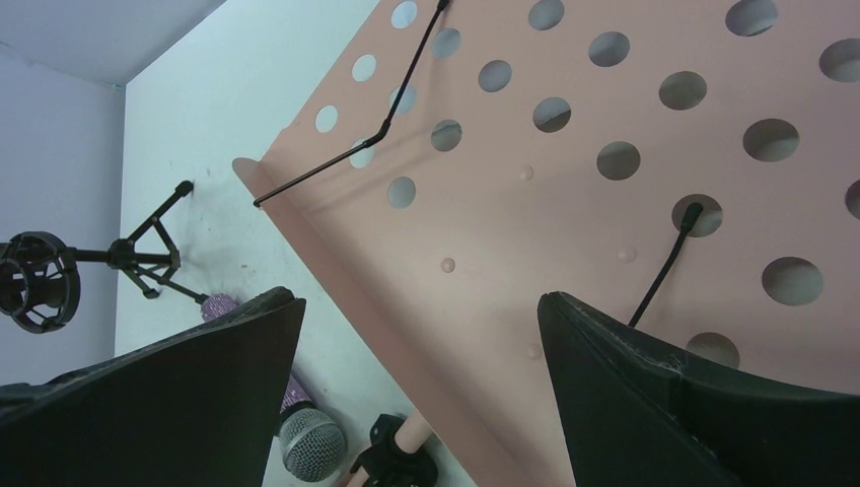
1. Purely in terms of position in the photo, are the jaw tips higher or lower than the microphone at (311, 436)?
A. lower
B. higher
B
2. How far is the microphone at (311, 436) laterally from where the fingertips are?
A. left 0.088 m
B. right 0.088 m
A
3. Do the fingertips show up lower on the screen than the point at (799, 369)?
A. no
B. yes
A
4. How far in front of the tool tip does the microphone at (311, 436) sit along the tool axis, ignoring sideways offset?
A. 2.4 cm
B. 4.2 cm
A
